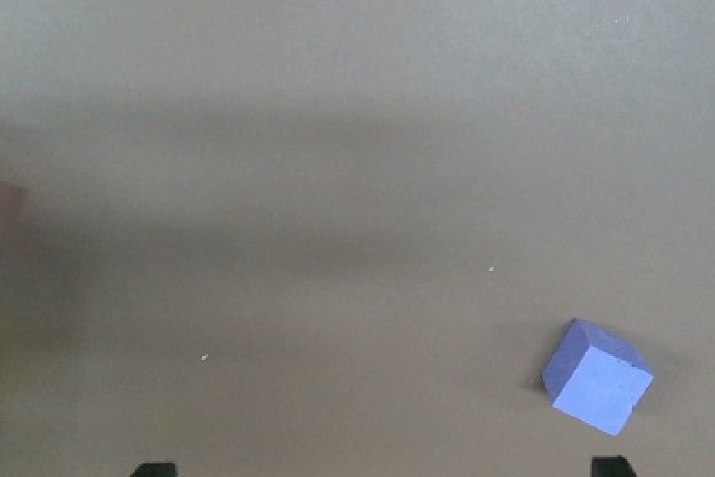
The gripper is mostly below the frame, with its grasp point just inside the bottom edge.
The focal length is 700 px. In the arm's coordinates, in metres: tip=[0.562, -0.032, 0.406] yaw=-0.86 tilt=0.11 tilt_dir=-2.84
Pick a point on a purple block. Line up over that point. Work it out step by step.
Purple block: at (596, 376)
Where the gripper would land: (437, 176)
Error right in the image ≈ 0.122 m
Error up in the image ≈ -0.148 m
Image right, in the arm's axes = (cos(yaw), sin(yaw)) = (cos(-0.86), sin(-0.86)) = (0.652, -0.758)
Image up, in the arm's axes = (-sin(yaw), cos(yaw)) = (0.758, 0.652)
Move = error right * image right + error up * image up = 0.122 * (0.652, -0.758) + (-0.148) * (0.758, 0.652) = (-0.033, -0.189) m
New position = tip + move = (0.562, -0.032) + (-0.033, -0.189) = (0.529, -0.221) m
Distance to move = sqrt((-0.033)^2 + (-0.189)^2) = 0.192 m
Lined up to begin with (within 0.02 m)? 0.192 >= 0.02, so no
